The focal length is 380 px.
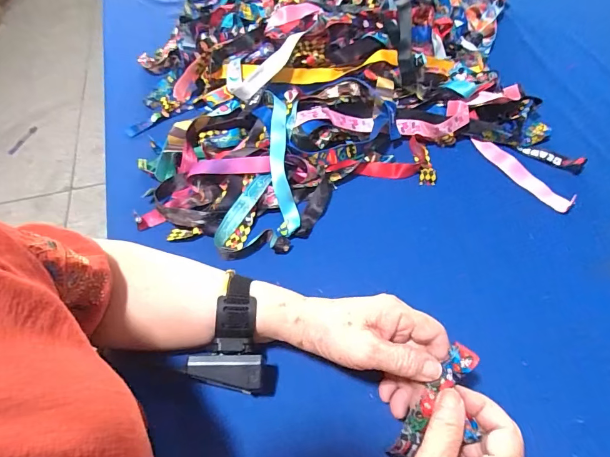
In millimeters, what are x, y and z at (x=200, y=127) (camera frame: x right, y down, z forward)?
(-146, -141, 525)

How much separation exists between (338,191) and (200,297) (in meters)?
0.231

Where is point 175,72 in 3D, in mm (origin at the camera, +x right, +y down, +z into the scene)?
(-220, -264, 635)

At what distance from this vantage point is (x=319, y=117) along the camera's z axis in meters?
0.510

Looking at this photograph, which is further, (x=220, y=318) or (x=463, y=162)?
(x=463, y=162)

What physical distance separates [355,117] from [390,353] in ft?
1.149

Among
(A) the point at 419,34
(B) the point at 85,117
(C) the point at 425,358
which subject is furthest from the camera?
(B) the point at 85,117

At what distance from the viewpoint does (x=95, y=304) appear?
1.082 feet

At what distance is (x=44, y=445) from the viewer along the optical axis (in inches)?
7.04

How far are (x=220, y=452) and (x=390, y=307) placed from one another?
0.696 feet

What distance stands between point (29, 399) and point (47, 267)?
0.128 metres

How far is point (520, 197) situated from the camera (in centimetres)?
49.9

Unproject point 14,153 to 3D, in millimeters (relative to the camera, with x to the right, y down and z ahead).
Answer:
(-1383, -356, 1787)

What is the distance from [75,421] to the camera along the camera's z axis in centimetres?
19.7

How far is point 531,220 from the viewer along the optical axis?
1.577 feet

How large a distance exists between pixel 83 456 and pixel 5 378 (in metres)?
0.055

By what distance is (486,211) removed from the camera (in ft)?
1.598

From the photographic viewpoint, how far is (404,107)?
55.4 centimetres

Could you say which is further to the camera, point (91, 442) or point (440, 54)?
point (440, 54)

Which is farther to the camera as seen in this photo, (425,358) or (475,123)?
(475,123)

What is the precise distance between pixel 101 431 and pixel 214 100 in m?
0.479

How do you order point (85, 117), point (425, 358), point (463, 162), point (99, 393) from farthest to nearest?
point (85, 117)
point (463, 162)
point (425, 358)
point (99, 393)

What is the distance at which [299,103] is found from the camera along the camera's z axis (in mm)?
513
